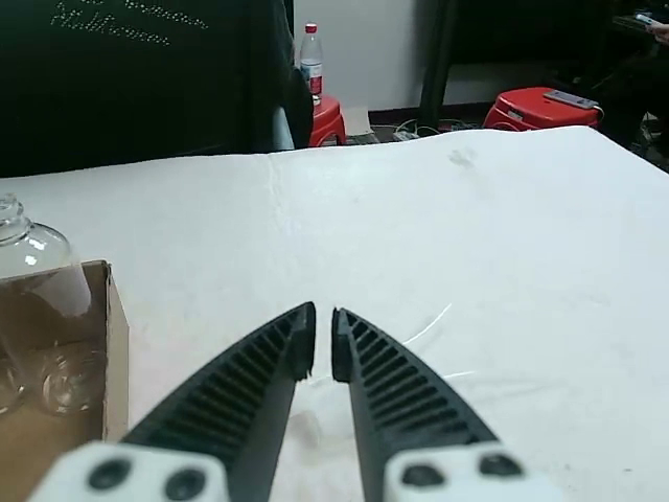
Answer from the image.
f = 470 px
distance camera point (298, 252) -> I'd say 34.5 centimetres.
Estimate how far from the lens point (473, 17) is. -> That's 188.5 centimetres.
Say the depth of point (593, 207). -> It's roughly 40.0 centimetres from the lens.
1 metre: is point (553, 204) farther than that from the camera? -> no
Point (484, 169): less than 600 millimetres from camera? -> yes
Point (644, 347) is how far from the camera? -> The depth is 28.1 centimetres.
